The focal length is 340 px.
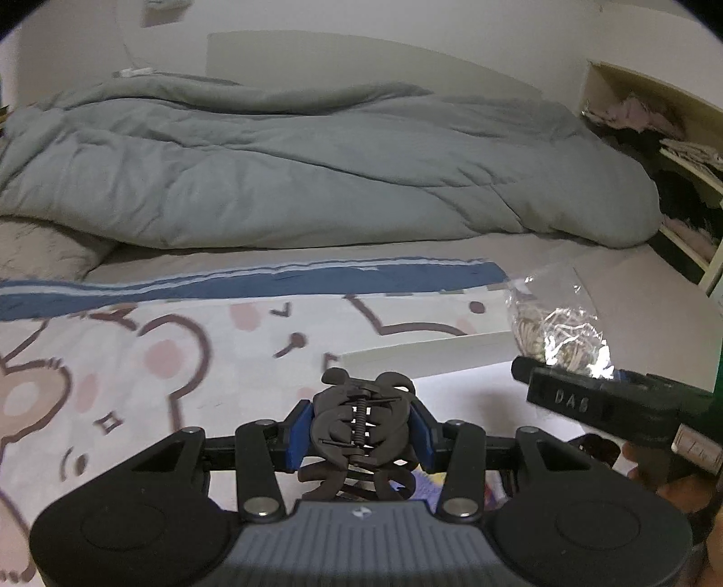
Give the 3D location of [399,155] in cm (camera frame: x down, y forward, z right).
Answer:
(-31.9, 55.3, 7.0)

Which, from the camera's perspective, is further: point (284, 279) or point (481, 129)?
point (481, 129)

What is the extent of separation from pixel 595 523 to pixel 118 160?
2.099 feet

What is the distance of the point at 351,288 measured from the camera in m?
0.431

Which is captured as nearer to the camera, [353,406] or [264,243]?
[353,406]

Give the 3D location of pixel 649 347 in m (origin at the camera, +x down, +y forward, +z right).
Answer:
(0.031, 0.459, 0.539)

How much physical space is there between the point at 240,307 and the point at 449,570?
35.8cm

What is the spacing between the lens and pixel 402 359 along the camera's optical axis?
1.086 ft

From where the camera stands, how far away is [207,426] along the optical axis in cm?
27.7

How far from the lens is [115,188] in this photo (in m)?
0.380

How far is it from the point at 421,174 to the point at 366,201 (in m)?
0.121

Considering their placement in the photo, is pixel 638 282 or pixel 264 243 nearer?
pixel 264 243

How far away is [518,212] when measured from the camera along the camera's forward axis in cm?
64.0

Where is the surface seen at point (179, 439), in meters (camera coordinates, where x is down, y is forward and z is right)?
(0.032, 0.086, -0.053)

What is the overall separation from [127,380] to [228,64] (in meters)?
0.895

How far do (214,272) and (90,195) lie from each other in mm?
248

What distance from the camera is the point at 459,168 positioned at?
571 mm

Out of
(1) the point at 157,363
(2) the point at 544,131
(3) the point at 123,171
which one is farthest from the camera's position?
(2) the point at 544,131

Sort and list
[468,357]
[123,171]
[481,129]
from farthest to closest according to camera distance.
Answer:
[481,129]
[123,171]
[468,357]

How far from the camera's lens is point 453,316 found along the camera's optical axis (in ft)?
1.386

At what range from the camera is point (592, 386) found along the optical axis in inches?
5.16

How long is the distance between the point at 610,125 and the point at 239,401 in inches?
57.64

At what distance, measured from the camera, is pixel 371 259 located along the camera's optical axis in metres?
0.519
